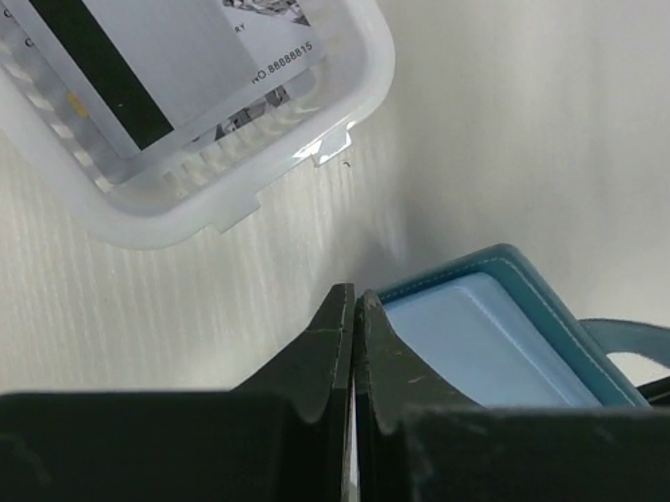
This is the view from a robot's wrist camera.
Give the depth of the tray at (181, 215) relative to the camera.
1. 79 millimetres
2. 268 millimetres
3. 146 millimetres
3
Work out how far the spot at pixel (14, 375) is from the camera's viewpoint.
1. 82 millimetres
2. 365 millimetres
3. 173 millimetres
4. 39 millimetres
3
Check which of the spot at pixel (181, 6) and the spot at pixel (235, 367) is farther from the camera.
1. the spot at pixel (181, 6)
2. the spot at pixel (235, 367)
2
